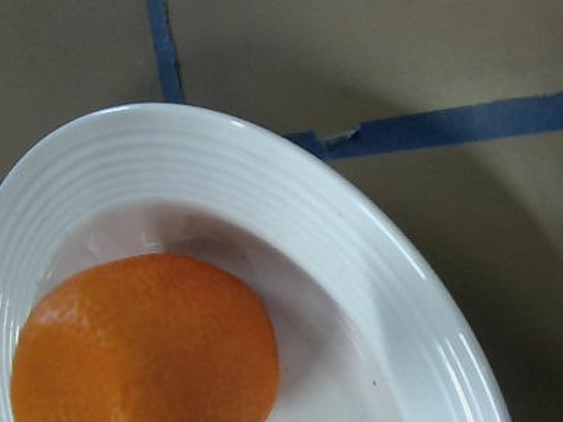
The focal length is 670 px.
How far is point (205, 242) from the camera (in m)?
0.212
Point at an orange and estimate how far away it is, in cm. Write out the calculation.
Position in the image: (144, 353)
Endpoints: (16, 420), (273, 330)
Size in the image = √((273 − 16)² + (420 − 330)²) = 272 px
True size ≈ 7.6 cm
Depth = focal length × true size / size in the image = 670 × 7.6 / 272 = 18.7 cm
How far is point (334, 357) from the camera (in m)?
0.209
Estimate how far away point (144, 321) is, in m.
0.181
